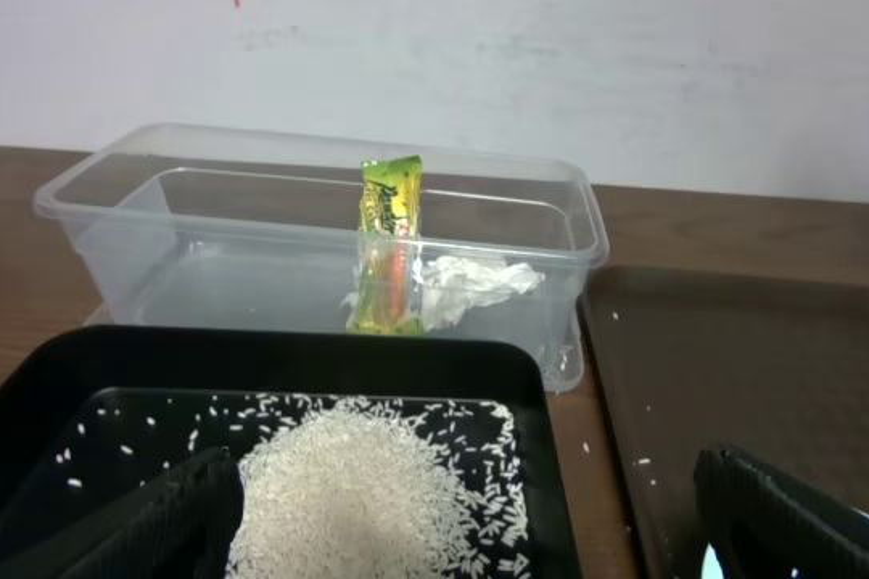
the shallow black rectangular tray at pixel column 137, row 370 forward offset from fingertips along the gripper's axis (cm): 17.9
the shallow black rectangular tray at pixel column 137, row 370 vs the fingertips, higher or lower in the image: higher
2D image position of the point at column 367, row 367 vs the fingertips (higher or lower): higher
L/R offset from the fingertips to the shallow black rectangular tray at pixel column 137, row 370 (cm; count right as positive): -19.1
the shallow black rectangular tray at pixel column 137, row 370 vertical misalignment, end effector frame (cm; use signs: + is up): -10.3
